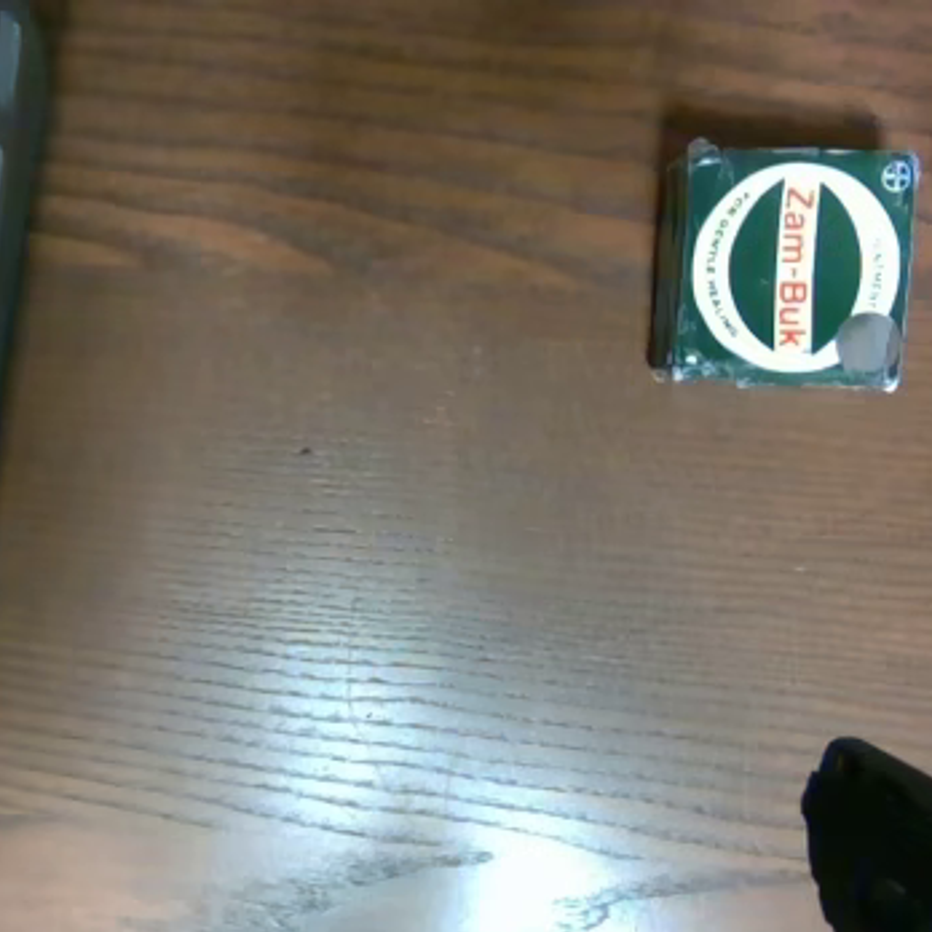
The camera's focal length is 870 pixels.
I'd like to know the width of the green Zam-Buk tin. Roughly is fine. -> 7 centimeters
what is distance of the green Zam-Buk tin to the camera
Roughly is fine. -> 23 centimeters
